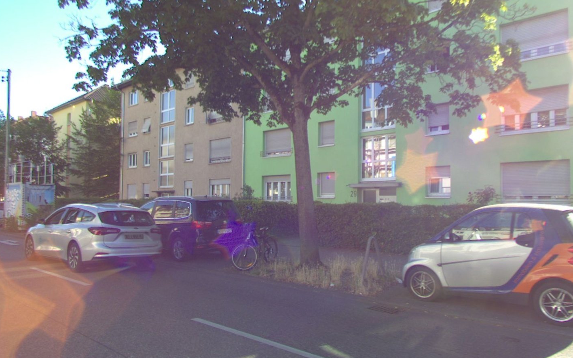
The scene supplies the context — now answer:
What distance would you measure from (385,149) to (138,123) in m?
22.4

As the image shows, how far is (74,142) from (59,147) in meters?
10.5

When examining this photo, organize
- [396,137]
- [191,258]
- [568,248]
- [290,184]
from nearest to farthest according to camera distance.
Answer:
[568,248] < [191,258] < [396,137] < [290,184]

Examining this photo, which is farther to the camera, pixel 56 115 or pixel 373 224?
pixel 56 115

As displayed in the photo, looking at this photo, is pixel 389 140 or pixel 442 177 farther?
pixel 389 140

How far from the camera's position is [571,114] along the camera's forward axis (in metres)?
14.9

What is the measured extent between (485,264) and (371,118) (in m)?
15.3

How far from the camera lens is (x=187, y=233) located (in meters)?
10.4

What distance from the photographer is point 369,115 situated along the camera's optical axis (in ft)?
67.5

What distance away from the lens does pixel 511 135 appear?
16267 mm

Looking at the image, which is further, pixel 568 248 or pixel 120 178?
pixel 120 178

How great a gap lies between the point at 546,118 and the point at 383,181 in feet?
22.9

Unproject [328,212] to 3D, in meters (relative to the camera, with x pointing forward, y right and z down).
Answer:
(21.49, 2.20, 1.75)

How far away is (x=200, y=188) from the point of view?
95.3ft

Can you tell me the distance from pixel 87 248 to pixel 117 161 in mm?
31549

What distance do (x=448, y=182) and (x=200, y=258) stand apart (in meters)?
12.2

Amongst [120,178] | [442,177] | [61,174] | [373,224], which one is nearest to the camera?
[373,224]

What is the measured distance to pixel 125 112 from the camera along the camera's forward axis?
121ft

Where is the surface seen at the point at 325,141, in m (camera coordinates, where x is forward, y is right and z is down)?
(22.26, 2.14, -2.02)

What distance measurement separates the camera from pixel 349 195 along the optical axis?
2056cm

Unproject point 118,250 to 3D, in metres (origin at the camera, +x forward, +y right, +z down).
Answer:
(7.67, -3.24, 1.34)

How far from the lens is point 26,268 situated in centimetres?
998

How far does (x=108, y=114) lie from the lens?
145 feet
